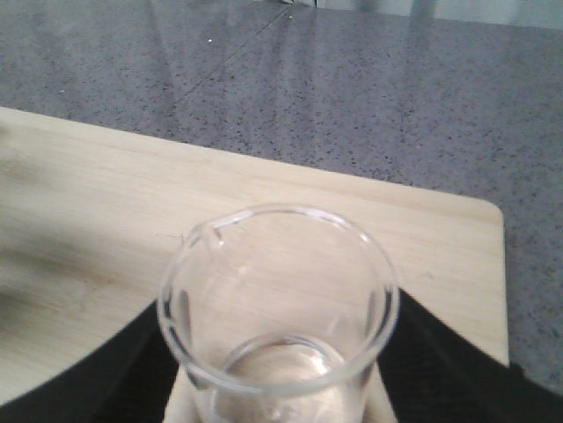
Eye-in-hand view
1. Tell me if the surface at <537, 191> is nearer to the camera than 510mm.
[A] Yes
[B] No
[A]
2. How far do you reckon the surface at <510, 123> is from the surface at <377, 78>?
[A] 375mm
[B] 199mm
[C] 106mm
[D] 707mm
[C]
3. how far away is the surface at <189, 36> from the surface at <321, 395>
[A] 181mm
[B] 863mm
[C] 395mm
[C]
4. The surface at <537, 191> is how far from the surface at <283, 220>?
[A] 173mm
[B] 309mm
[A]
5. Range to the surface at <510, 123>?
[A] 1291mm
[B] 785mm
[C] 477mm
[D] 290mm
[D]
